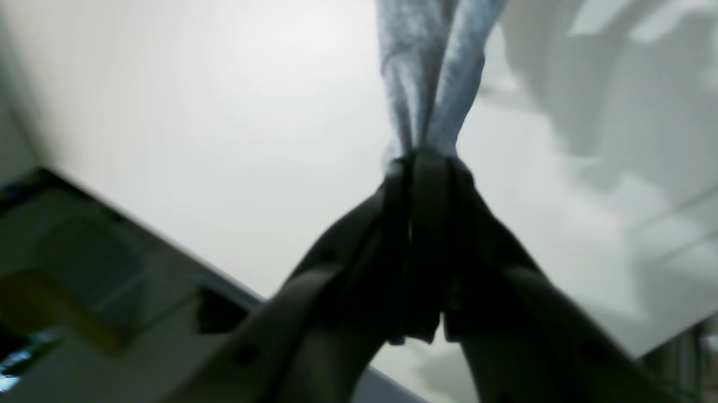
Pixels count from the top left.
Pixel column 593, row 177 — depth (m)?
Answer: 0.260 metres or so.
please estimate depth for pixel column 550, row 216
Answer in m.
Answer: Around 0.297 metres.
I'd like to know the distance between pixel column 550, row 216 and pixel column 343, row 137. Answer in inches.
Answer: ~7.1 inches
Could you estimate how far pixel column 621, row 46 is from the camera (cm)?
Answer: 20.9 centimetres or so.
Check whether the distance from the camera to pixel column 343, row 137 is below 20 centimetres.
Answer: No.
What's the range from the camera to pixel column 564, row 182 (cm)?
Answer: 27.5 centimetres, roughly.
